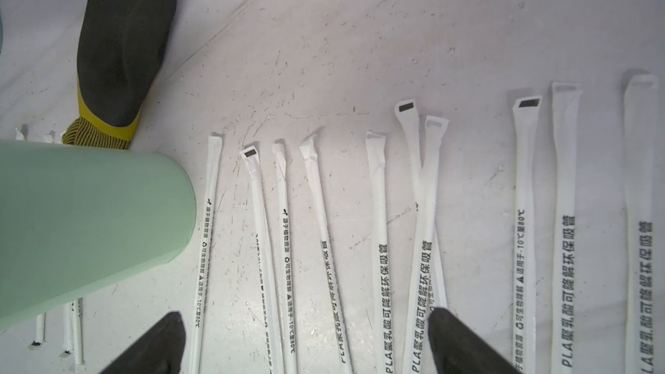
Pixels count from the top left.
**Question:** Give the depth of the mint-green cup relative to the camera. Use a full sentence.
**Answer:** From the viewpoint of this photo, the mint-green cup is 13.9 cm away.

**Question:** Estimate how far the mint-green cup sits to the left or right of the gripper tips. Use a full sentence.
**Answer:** For the fingers to line up with the mint-green cup, the hand should shift 13.2 cm to the left.

